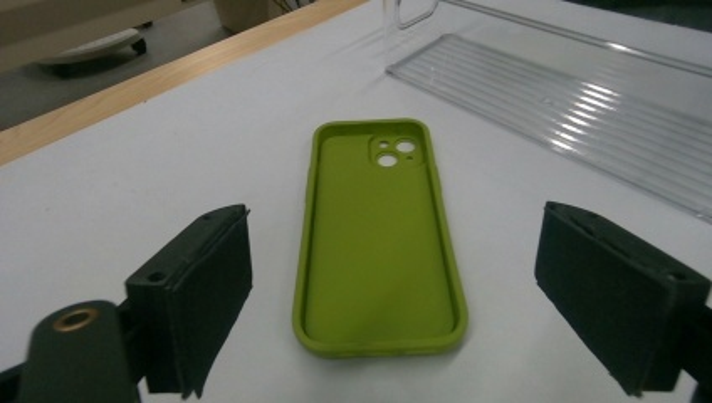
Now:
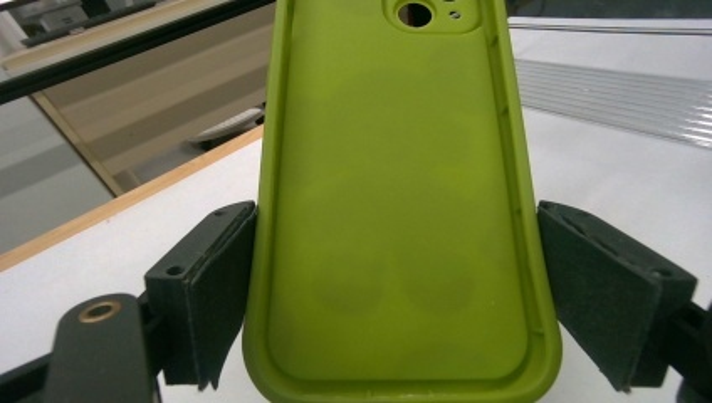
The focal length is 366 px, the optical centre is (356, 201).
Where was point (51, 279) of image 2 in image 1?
out of view
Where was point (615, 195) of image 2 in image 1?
hidden
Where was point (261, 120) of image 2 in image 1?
[138, 44]
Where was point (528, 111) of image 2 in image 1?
[482, 123]
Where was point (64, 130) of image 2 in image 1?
out of view
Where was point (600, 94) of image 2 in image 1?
[563, 111]
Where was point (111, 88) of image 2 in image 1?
out of view
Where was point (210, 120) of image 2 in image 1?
[60, 41]
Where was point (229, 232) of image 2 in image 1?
on the gripper
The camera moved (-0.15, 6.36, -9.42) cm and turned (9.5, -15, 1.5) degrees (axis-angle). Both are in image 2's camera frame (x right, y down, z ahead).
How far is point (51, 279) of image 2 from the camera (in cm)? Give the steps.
In image 1: out of view, so can't triangulate
Estimated depth ≈ 31.3 cm
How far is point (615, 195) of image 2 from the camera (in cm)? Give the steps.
In image 1: hidden, so can't triangulate
Estimated depth ≈ 22.2 cm
